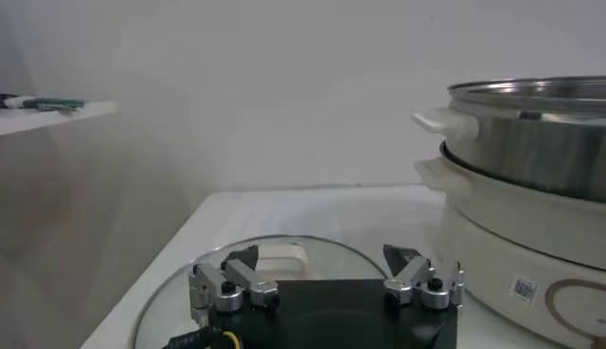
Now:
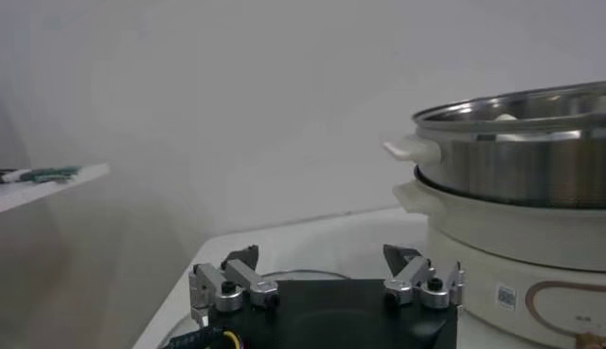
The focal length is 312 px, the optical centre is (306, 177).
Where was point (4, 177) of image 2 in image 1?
[6, 102]
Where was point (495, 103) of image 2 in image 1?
[540, 86]
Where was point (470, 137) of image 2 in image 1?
[512, 114]
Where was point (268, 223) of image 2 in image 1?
[273, 185]
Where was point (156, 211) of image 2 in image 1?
[161, 158]
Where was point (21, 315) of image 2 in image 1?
[21, 244]
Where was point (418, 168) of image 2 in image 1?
[444, 144]
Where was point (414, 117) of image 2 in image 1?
[450, 88]
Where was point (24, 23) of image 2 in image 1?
out of view
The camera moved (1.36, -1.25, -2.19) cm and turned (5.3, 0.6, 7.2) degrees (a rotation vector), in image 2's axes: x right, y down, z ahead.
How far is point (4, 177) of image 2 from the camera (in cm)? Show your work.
Same point in image 1: (6, 102)
Lens distortion: small
With the camera's turn undone = (6, 102) rotated by (-5.3, -0.6, -7.2) degrees = (-2, 169)
Disparity in y = 169 - 177 = -8 px, too small to triangulate
Depth by eye ≈ 49.7 cm
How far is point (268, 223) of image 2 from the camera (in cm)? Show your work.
Same point in image 1: (273, 185)
Lens distortion: small
With the camera's turn undone = (273, 185) rotated by (-5.3, -0.6, -7.2) degrees = (273, 218)
Disparity in x = 273 - 268 = 5 px, too small to triangulate
Depth by eye ≈ 69.3 cm
